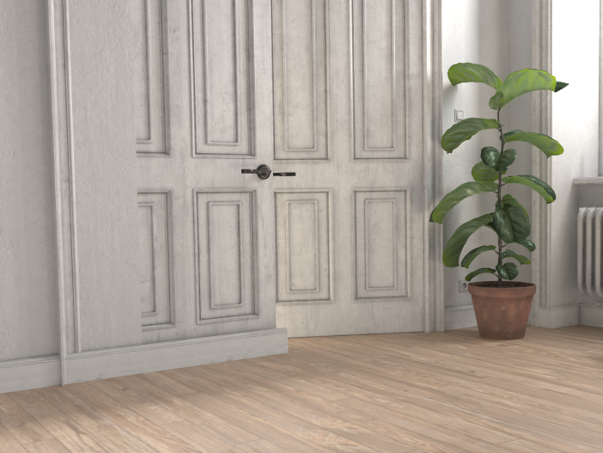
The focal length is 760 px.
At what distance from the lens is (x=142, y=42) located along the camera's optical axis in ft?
12.3

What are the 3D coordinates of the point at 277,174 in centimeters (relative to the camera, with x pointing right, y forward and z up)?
(-14, 448, 30)

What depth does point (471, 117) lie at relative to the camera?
16.1 ft

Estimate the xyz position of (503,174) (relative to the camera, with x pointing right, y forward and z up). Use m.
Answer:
(1.25, 4.75, 0.32)

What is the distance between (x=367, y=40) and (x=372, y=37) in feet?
0.13

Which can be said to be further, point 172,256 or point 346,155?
point 346,155

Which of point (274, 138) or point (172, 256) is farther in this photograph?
point (274, 138)

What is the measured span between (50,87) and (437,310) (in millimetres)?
2649

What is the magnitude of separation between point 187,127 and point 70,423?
1630 mm

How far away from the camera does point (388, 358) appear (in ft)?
12.9

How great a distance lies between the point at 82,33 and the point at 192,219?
1034mm

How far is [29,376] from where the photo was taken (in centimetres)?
339

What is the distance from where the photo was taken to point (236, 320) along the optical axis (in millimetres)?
4021

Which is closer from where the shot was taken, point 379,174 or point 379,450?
point 379,450

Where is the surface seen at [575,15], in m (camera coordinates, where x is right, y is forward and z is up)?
(1.72, 4.89, 1.32)

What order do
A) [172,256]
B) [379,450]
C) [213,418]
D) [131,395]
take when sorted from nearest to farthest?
[379,450]
[213,418]
[131,395]
[172,256]

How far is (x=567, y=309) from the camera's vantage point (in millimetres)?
4879

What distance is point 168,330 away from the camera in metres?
3.81

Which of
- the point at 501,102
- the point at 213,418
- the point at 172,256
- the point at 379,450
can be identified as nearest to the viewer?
the point at 379,450

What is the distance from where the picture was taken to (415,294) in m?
4.73

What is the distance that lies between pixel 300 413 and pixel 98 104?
1.73m

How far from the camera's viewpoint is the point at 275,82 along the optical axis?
4.56 m

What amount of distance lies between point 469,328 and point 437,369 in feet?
4.00
